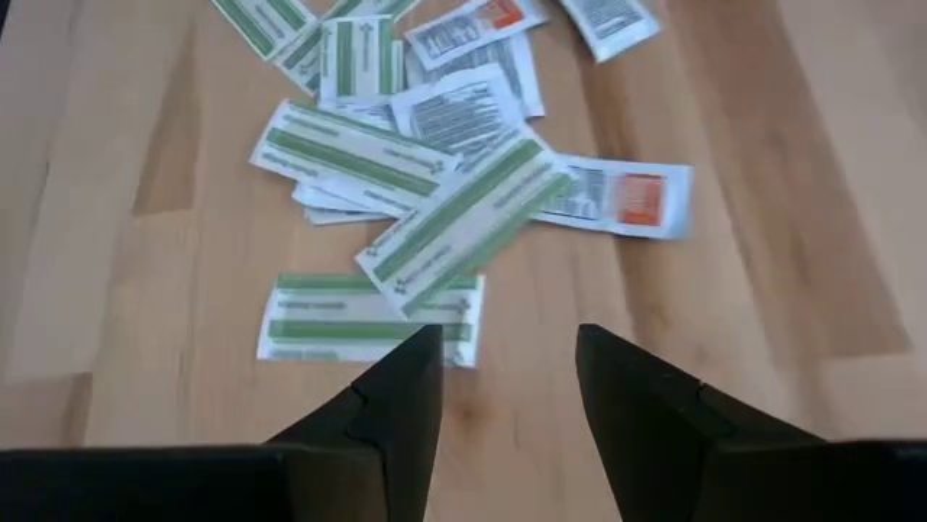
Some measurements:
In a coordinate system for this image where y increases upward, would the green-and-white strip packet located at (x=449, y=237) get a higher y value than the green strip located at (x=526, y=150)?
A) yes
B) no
B
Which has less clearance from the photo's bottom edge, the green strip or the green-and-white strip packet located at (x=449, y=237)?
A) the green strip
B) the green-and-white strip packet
B
